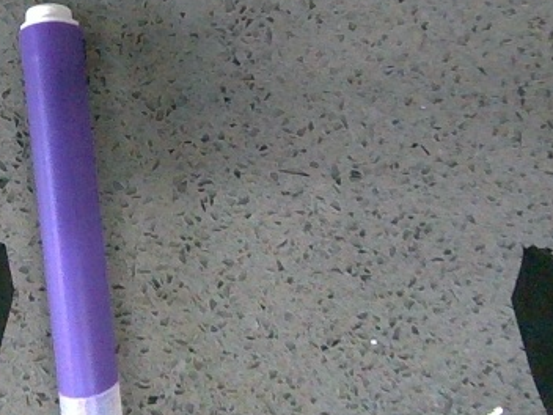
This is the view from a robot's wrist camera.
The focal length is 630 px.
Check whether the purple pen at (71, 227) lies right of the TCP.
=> No
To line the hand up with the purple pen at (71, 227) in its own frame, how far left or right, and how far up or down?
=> 0.041 m to the left / 0.026 m down
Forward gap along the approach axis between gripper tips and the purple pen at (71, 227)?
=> ~0.045 m
